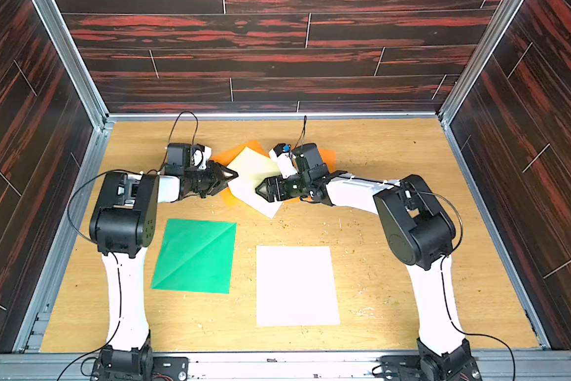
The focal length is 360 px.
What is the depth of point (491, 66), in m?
1.044
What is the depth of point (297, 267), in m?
0.908
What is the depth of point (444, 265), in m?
0.601
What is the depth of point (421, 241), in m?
0.573
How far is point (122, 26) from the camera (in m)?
0.991
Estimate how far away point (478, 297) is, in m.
0.862
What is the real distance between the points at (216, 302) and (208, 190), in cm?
28.2
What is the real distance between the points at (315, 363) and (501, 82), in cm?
86.3
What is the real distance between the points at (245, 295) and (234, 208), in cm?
24.1
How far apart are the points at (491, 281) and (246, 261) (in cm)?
60.7
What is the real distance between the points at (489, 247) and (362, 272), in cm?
35.1
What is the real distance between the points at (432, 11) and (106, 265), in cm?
97.8
